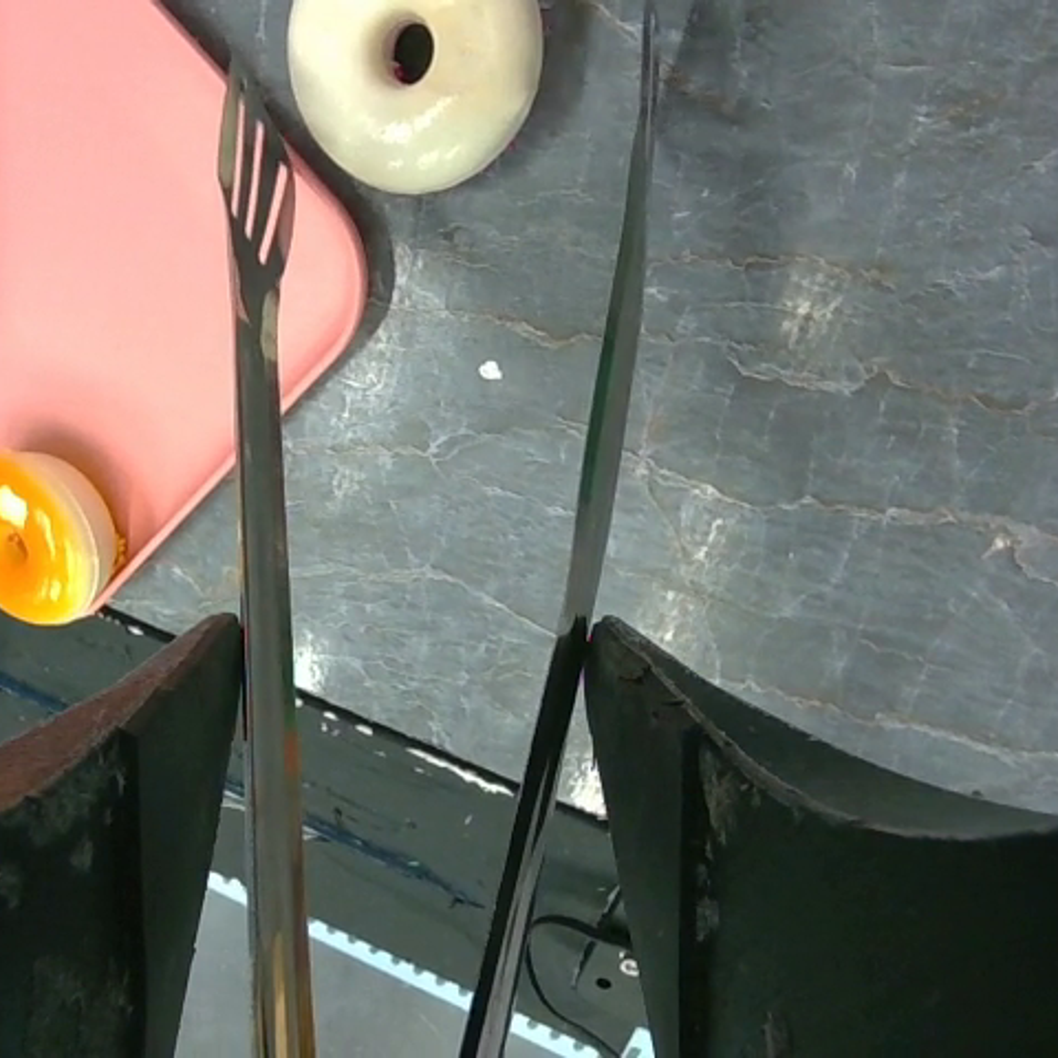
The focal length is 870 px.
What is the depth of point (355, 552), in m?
0.32
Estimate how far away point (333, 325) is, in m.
0.28
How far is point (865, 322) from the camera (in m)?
0.24
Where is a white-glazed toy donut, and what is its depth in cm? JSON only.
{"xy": [417, 137], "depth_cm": 22.6}
